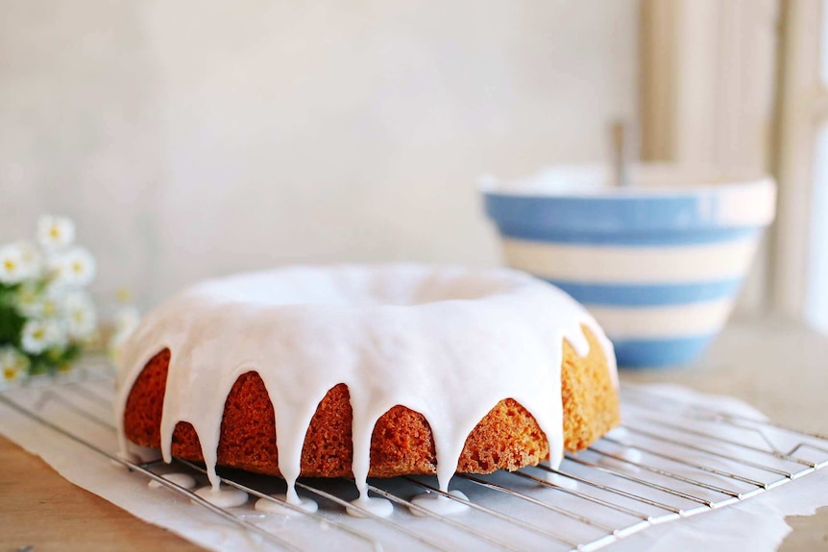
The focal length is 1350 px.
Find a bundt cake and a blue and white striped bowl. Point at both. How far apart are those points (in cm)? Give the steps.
Bundt cake: at (366, 372), depth ≈ 71.7 cm
Blue and white striped bowl: at (637, 249), depth ≈ 94.8 cm
Difference in the image plane ≈ 19.5 cm
Depth difference = 94.8 - 71.7 = 23.1 cm
Distance = √(difference in the image plane² + depth difference²) = √(19.5² + 23.1²) = 30.2 cm
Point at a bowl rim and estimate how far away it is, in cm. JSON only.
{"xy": [632, 202], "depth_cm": 93.2}
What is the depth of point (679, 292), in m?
0.962
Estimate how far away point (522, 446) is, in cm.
73.1
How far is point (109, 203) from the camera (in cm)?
109.3
